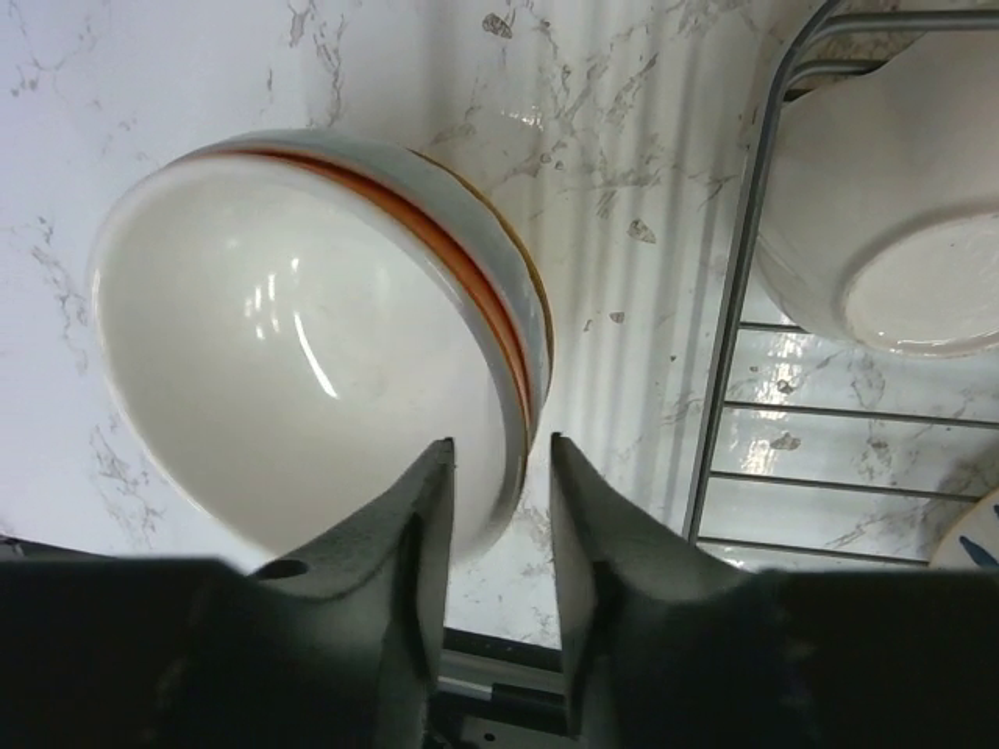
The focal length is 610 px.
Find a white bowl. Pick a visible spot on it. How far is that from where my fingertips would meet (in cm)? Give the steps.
Where the fingertips would meet: at (501, 454), depth: about 14.9 cm
White bowl: at (879, 227), depth: about 14.3 cm
Ahead = object depth - fingertip depth = 14.3 - 14.9 = -0.6 cm
Right of the fingertips: about 8.9 cm
Down from the fingertips: about -5.4 cm
Straight-line distance = sqrt(ahead^2 + right^2 + down^2) = sqrt((-0.6)^2 + 8.9^2 + (-5.4)^2) = 10.4 cm
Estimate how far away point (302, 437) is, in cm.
20.9
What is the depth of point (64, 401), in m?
0.31
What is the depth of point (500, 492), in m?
0.15
